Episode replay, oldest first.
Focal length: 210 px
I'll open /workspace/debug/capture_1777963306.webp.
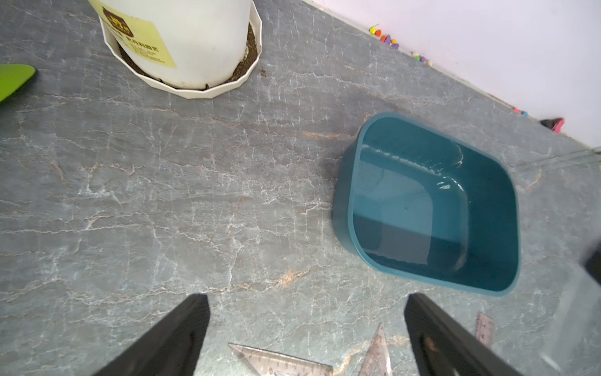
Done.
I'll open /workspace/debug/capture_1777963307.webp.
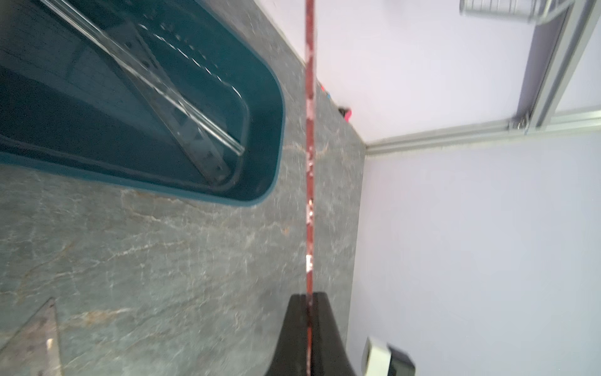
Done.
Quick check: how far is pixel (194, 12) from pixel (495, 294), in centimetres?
66.6cm
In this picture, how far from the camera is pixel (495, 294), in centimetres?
Around 44.0cm.
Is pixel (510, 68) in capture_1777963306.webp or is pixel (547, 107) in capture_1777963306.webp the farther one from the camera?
I think pixel (547, 107) in capture_1777963306.webp.
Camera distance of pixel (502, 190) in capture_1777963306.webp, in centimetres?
Around 29.0cm.
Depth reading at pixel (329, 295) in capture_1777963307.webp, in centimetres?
Depth: 47.6cm.
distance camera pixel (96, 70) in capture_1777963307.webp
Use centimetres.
18.0cm from the camera.
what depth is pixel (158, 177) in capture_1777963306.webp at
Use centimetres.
It's 22.1cm away.
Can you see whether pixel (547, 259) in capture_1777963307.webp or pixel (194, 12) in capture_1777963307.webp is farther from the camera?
Looks like pixel (547, 259) in capture_1777963307.webp.
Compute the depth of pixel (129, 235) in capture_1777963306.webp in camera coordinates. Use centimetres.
That's 20.6cm.
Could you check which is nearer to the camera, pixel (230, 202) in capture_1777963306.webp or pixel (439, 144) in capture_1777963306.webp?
Pixel (230, 202) in capture_1777963306.webp is closest.
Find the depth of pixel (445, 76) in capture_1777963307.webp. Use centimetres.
The depth is 43.2cm.
